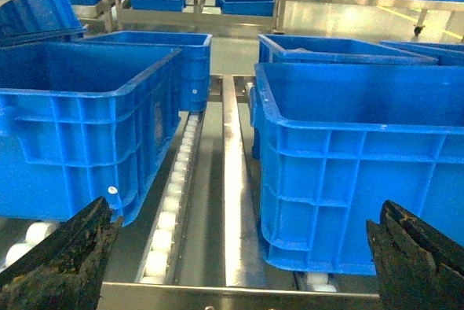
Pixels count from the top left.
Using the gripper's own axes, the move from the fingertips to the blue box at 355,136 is 103 millimetres right, 61 millimetres down and 151 millimetres forward.
